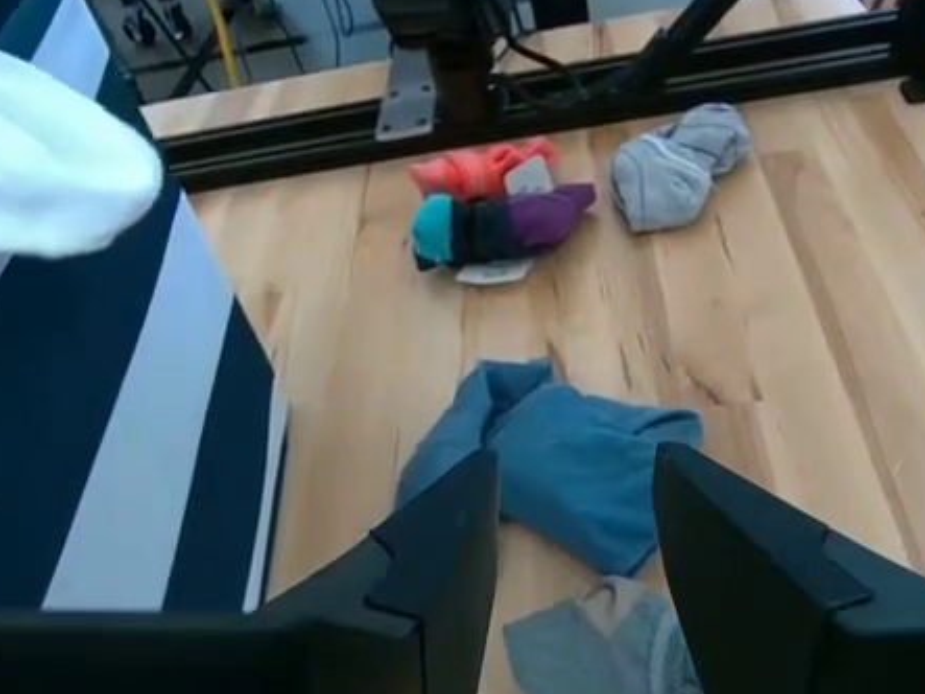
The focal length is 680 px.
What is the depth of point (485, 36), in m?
0.54
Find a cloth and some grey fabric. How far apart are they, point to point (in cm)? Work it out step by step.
Cloth: at (573, 442), depth ≈ 34.3 cm
Grey fabric: at (683, 153), depth ≈ 50.6 cm
Difference across the image ≈ 21.7 cm
Depth difference = 50.6 − 34.3 = 16.3 cm
Total distance = √(difference across the image² + depth difference²) = √(21.7² + 16.3²) = 27.1 cm
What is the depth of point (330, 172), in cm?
63.3
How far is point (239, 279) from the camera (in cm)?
55.6
